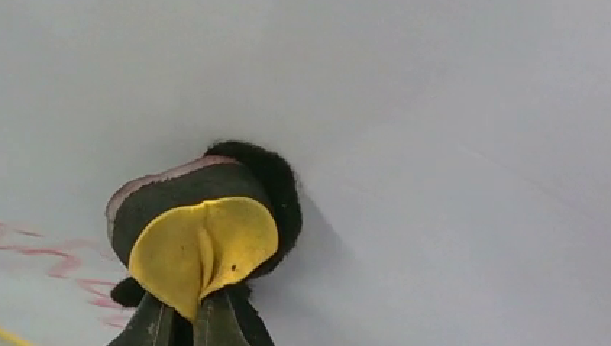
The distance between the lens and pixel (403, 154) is 137 millimetres.
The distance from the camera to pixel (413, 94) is 127 millimetres.
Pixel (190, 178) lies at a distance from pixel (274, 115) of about 22 millimetres.
